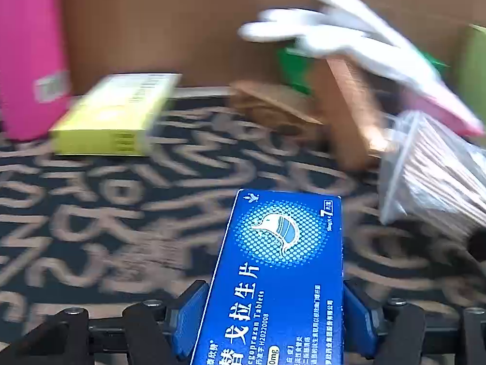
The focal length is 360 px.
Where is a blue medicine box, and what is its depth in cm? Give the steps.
Location: (279, 284)
Endpoints: (210, 286), (342, 294)
Span in pixels = √((342 − 210)² + (294 − 286)²) = 132 px
Physical span ≈ 5.1 cm
Depth = focal length × physical span / span in pixels = 360 × 5.1 / 132 = 13.9 cm
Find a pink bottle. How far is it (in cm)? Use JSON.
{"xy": [21, 17], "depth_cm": 18.9}
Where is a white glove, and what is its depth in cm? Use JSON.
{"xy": [347, 27], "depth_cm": 24.8}
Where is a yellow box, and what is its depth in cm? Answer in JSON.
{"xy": [115, 114], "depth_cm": 23.6}
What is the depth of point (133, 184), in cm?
21.8
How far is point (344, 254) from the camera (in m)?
0.195
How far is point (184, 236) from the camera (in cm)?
19.2
